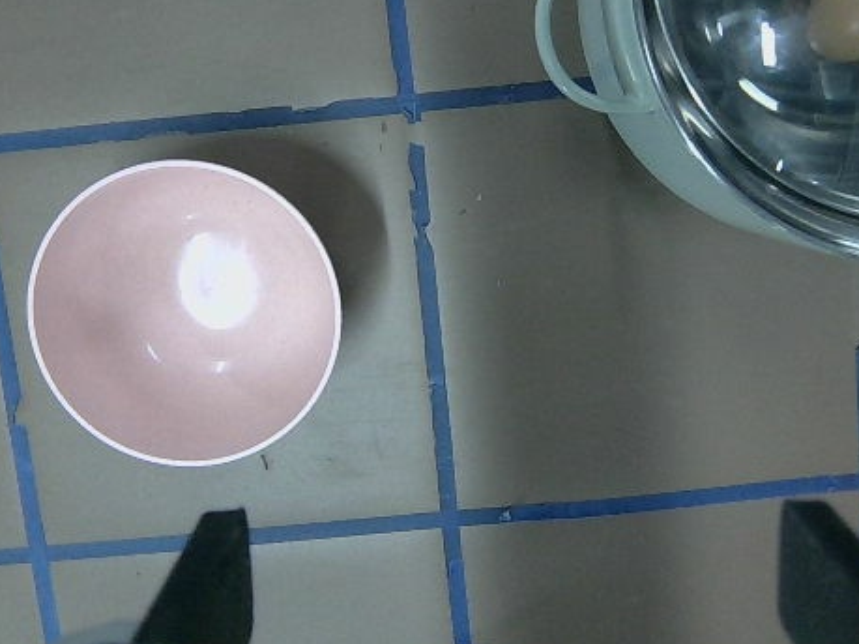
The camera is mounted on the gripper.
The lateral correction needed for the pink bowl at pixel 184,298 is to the left.
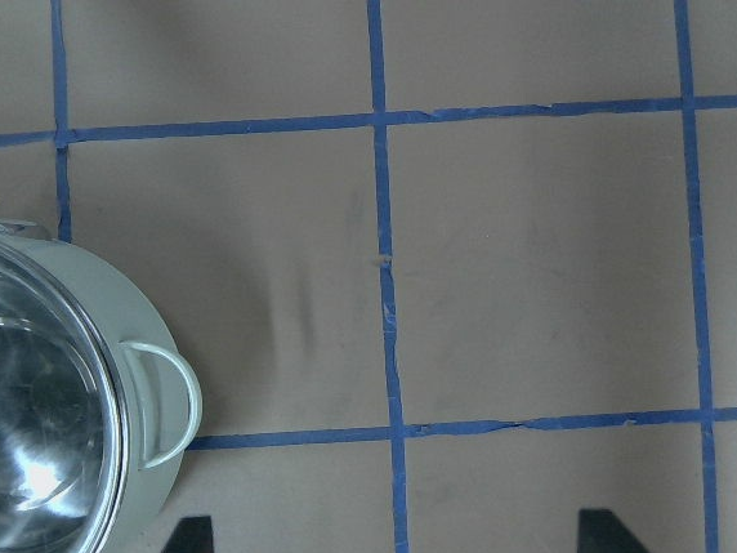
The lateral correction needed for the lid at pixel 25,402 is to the left.
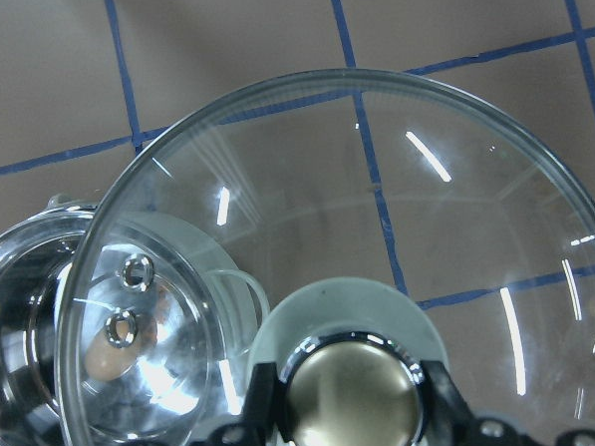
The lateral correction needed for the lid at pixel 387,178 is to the right.
